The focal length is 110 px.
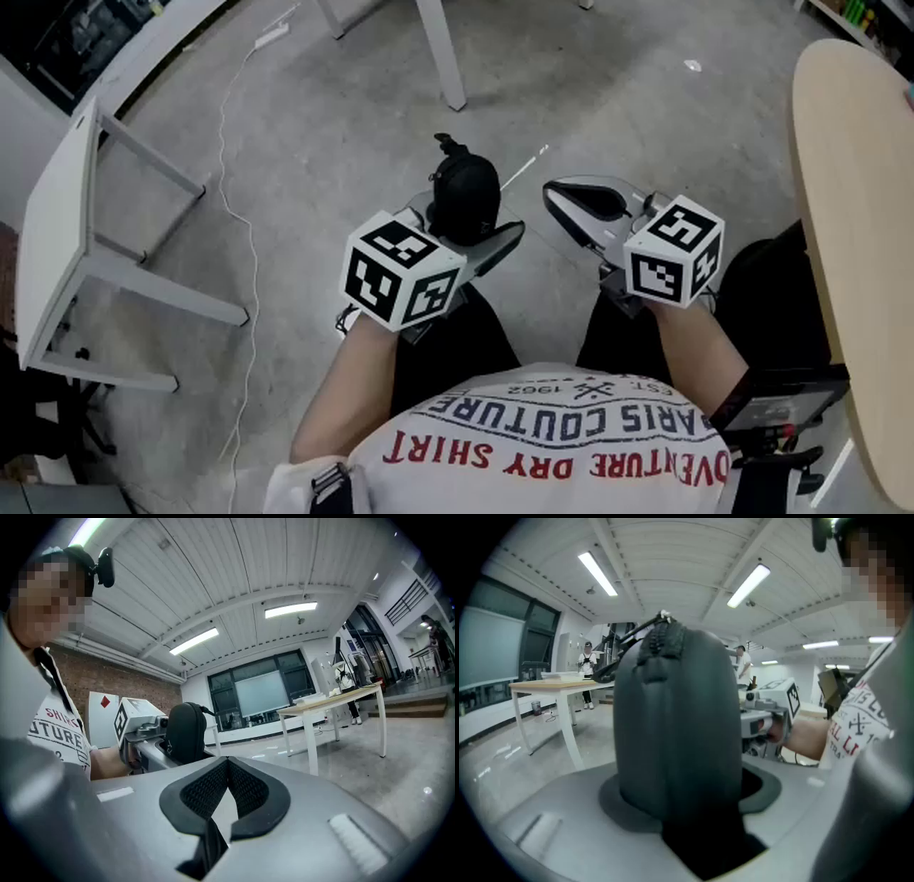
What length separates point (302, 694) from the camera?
3.410 m

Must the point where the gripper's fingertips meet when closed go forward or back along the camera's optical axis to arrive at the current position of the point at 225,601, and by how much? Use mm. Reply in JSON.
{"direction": "forward", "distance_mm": 1561}

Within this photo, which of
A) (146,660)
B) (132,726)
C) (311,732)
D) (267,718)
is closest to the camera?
(132,726)

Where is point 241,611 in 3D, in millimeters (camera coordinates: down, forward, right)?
(-1989, 1969, 296)

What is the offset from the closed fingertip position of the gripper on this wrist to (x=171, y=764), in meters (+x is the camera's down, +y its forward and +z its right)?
(0.019, -0.004, -0.057)

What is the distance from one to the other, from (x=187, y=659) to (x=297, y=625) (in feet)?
12.118

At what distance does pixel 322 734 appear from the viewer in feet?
5.843

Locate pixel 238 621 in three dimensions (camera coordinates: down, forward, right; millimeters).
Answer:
(-1927, 2274, 257)

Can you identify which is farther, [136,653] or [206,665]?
[206,665]

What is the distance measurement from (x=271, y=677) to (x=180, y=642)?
3265 millimetres

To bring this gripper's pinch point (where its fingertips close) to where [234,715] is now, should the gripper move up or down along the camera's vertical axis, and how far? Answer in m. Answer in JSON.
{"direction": "down", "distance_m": 0.524}

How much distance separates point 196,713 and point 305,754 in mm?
1956

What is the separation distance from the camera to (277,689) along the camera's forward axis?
3726mm

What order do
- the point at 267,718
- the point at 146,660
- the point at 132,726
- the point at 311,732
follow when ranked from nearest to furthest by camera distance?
1. the point at 132,726
2. the point at 311,732
3. the point at 146,660
4. the point at 267,718

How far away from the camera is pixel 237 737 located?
12.391 feet

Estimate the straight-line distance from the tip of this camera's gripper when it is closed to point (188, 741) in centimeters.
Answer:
4.3

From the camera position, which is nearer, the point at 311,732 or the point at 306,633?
the point at 311,732

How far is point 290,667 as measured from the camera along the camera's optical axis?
3.594 m

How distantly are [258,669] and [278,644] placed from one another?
1.182 m

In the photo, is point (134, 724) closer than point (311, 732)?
Yes

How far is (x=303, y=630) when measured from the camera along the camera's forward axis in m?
2.754

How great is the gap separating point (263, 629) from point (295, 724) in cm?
314.4

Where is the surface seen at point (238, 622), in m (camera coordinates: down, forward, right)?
(-1.929, 2.303, 0.259)

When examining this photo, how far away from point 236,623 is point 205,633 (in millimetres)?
891

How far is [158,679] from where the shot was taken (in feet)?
10.312

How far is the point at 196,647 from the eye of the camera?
2898 millimetres

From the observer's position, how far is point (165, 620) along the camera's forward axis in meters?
1.726
